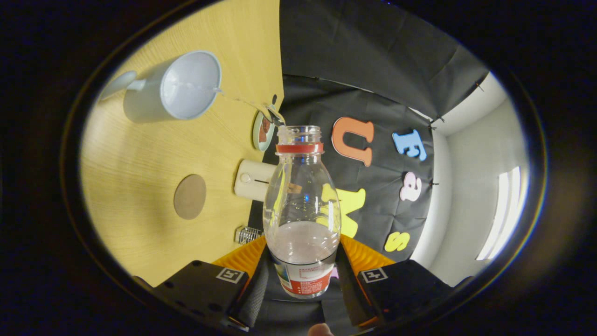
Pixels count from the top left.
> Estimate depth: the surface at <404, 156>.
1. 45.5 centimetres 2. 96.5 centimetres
2. 96.5 centimetres
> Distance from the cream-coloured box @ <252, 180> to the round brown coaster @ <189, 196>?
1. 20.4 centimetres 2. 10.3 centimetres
1. 20.4 centimetres
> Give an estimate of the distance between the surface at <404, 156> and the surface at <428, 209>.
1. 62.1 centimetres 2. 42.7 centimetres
1. 62.1 centimetres
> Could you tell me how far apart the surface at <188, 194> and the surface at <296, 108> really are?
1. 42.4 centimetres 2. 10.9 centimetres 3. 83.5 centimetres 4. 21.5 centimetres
3. 83.5 centimetres
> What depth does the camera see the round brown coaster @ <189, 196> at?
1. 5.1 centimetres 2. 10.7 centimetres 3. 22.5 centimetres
3. 22.5 centimetres
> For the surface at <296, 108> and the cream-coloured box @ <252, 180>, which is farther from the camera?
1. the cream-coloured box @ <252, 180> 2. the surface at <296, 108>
2. the surface at <296, 108>
